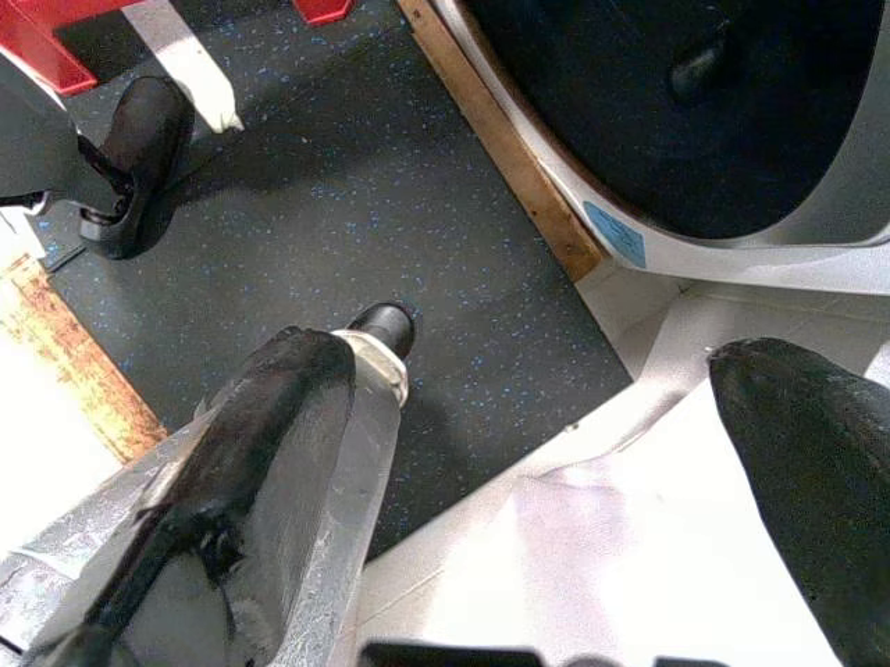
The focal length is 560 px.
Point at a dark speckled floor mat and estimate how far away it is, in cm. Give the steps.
Pixel: (334, 209)
Edges: (128, 379), (479, 142)
Span in pixels = √((479 − 128)² + (379 − 142)²) = 424 px
Actual span ≈ 47.7 cm
Depth = focal length × actual span ÷ span in pixels = 560 × 47.7 ÷ 424 = 63.0 cm
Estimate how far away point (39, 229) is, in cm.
61.8
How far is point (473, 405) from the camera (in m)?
0.661
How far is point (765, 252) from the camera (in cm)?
33.8
